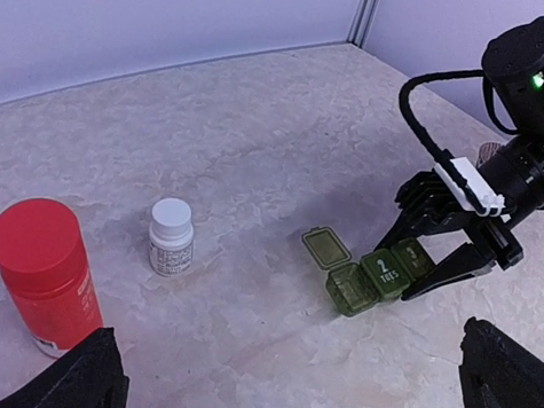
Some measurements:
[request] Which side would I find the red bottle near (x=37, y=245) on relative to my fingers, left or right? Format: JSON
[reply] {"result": "left"}
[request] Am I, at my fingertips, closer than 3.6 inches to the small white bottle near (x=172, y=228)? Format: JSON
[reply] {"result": false}
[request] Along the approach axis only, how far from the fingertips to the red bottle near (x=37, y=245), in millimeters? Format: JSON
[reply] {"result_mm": 73}
